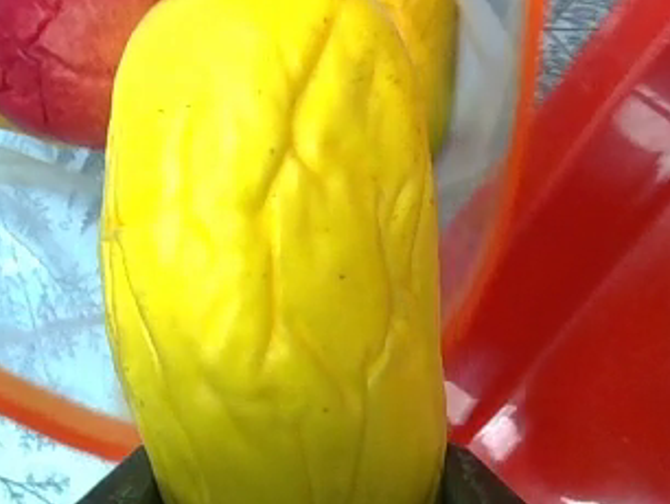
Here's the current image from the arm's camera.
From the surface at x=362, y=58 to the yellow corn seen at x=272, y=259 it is 1.1 in.
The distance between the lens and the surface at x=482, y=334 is 7.9 in.
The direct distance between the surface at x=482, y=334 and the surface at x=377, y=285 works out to 3.8 in.
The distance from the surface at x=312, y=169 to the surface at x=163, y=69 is 0.9 in.
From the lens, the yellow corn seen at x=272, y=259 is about 4.1 in away.
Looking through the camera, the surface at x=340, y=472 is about 4.3 in away.
